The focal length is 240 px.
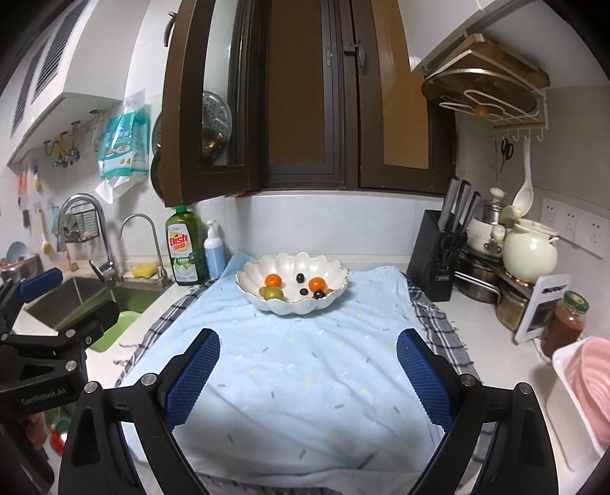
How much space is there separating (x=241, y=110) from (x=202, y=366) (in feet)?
2.188

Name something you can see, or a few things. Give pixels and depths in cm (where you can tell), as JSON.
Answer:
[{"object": "checked towel", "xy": [442, 327], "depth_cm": 45.4}, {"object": "sink", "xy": [76, 300]}, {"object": "knife block", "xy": [438, 258], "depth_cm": 52.6}]

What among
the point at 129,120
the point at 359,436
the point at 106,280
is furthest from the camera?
the point at 106,280

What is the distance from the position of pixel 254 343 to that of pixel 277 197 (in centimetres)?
41.8

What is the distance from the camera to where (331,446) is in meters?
0.226

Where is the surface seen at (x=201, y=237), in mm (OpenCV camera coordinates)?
(-316, -73, 646)

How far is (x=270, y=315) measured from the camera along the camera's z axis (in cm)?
51.7

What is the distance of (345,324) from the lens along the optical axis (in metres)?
0.486

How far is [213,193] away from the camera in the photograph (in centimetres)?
48.6

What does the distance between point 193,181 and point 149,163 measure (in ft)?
1.365

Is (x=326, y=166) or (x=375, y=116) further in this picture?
(x=326, y=166)

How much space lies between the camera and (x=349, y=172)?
0.690 meters

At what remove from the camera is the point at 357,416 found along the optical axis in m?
0.271

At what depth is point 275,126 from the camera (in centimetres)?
71.8

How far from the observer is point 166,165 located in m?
0.374

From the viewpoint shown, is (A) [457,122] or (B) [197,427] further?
(A) [457,122]

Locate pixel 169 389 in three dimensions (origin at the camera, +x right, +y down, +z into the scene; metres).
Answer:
(-0.050, 0.046, 0.065)

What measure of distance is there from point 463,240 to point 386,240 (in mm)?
264
